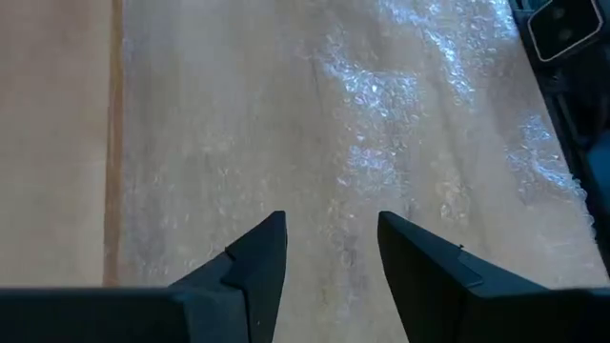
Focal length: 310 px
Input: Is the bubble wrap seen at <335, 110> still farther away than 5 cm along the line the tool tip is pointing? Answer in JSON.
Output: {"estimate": true}
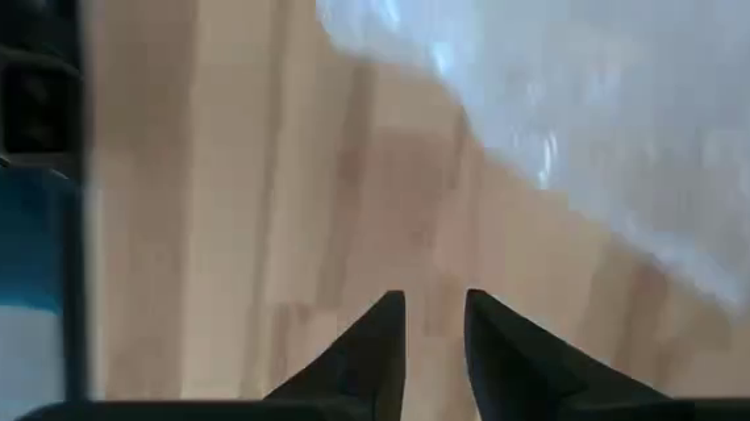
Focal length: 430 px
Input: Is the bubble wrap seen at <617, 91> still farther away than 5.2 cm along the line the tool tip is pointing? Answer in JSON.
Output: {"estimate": true}
